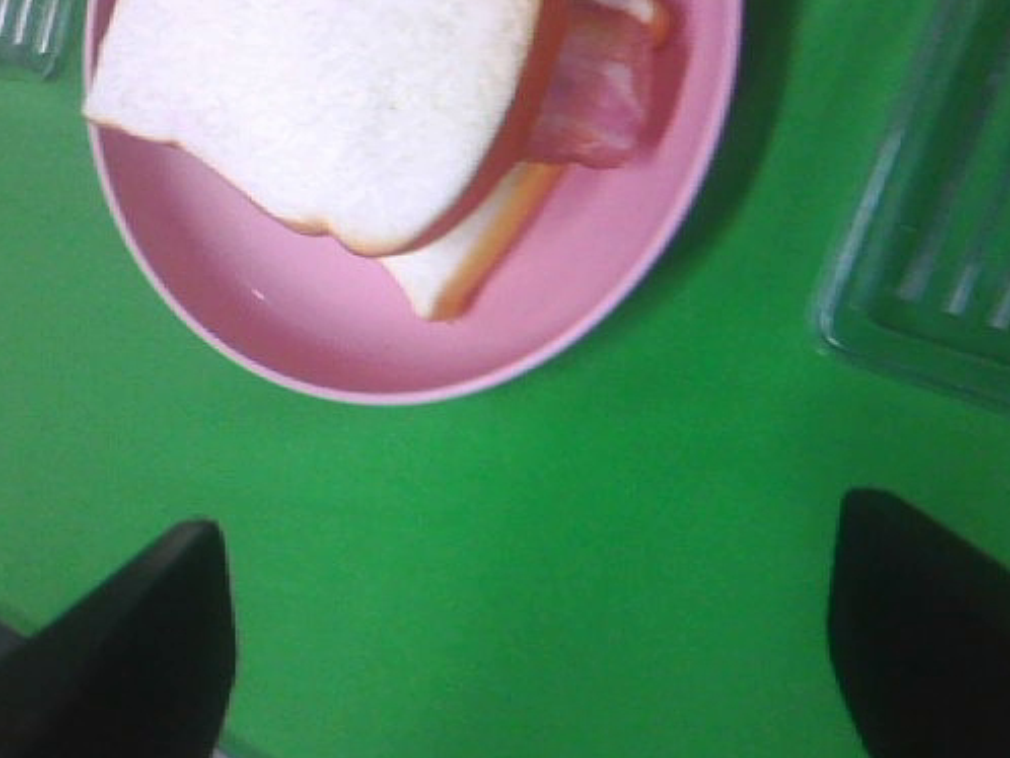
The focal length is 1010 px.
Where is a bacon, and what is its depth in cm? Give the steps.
Location: (589, 124)
Edge pixels: (578, 162), (622, 10)
Apparent size = sqrt((622 - 578)**2 + (162 - 10)**2) = 158 px
True size ~ 4.1 cm
Distance from the camera = focal length * true size / apparent size = 1010 * 4.1 / 158 = 26.2 cm
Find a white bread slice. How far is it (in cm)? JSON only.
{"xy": [337, 33], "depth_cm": 26.4}
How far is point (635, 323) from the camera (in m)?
0.296
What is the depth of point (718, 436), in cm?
28.9
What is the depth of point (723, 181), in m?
0.284
